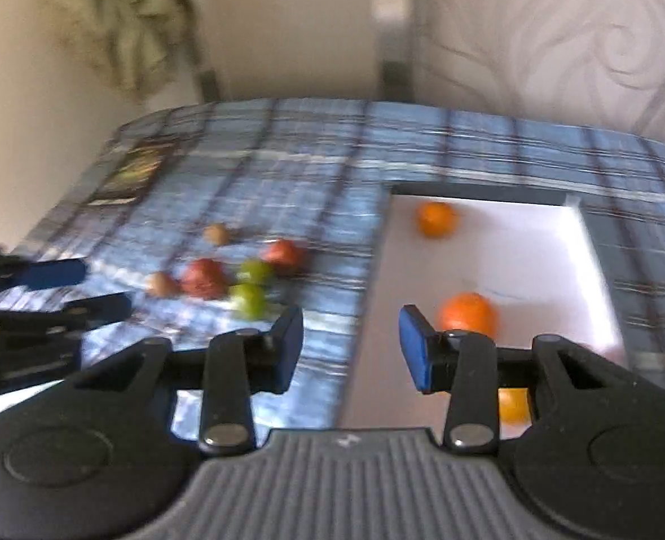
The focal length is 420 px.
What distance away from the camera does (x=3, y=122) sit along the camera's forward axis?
0.48m

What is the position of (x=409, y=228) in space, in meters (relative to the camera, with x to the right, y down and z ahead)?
(0.068, -0.036, 0.367)

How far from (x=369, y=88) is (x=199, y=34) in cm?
31.8

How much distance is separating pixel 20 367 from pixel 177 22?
634 mm

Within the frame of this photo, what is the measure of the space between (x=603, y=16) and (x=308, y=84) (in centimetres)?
49.6

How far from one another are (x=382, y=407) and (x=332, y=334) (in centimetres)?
7.4

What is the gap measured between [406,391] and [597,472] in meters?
0.22

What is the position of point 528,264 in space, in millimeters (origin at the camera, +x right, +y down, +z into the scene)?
(164, -1, 326)

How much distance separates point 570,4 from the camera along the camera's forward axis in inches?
17.85

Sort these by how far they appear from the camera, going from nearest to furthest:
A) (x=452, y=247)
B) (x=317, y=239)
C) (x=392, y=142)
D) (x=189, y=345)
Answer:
(x=189, y=345), (x=452, y=247), (x=317, y=239), (x=392, y=142)

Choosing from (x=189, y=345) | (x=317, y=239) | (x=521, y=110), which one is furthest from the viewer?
(x=521, y=110)

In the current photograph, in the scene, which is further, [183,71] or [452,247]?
[183,71]

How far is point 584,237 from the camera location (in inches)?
11.99

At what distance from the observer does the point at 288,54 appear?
615mm

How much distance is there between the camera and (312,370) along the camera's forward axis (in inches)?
11.24

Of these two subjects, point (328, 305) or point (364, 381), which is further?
point (328, 305)

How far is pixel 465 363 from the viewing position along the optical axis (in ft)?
0.27

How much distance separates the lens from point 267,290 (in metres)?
0.35

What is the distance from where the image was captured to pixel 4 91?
18.34 inches

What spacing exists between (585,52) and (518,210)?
38.3cm

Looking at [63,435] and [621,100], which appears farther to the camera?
[621,100]

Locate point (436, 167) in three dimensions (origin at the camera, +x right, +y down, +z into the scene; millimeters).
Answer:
(118, -114, 452)

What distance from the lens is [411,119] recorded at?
0.51 m
